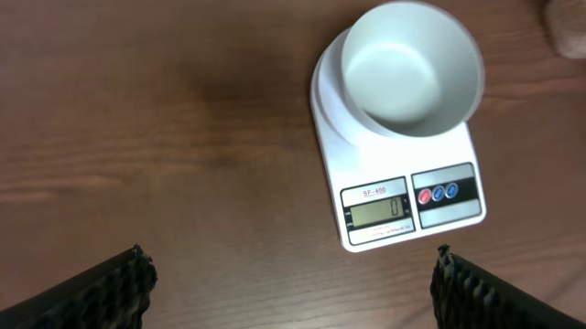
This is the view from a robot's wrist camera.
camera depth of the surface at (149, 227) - 28.2 centimetres
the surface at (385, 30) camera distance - 27.0 centimetres
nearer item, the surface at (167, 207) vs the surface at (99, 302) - the surface at (99, 302)
